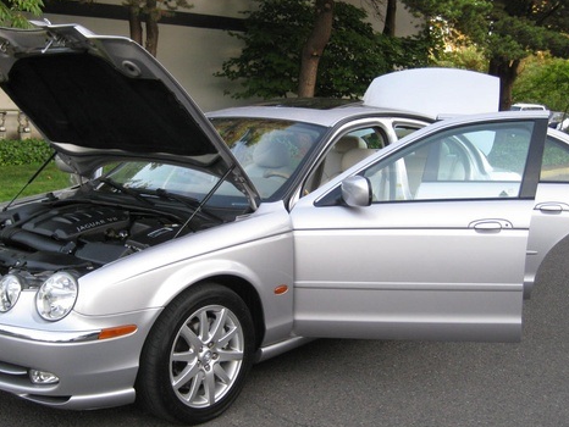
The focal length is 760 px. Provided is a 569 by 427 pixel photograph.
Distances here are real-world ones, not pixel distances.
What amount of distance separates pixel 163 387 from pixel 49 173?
360 inches

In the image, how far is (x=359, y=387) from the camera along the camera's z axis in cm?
451

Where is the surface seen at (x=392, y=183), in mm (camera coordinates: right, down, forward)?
(637, -176, 4542)

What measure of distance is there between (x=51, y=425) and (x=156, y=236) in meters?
1.10

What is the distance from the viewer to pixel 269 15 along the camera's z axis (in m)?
17.3

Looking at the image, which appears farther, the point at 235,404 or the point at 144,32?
the point at 144,32

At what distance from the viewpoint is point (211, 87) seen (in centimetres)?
1790

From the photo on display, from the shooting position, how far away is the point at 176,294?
3.65 metres

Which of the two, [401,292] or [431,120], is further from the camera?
[431,120]

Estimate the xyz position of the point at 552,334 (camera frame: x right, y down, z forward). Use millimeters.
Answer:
(1963, 892, 5677)

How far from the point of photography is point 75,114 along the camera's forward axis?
15.1 feet

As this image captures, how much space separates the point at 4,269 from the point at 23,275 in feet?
0.97

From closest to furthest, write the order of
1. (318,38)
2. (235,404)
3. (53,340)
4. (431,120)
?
1. (53,340)
2. (235,404)
3. (431,120)
4. (318,38)

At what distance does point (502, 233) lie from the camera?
4.20 meters

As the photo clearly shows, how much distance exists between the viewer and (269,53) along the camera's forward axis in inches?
672

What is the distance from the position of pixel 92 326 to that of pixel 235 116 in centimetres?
239

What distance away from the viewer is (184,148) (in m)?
4.25

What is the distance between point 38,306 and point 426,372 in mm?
2495

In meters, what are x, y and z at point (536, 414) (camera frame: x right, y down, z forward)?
(1.39, 1.11, 4.27)

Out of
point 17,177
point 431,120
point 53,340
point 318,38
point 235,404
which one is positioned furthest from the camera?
point 318,38

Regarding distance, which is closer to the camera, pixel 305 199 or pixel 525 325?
pixel 305 199

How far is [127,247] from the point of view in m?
3.87

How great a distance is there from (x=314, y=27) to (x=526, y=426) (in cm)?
1301
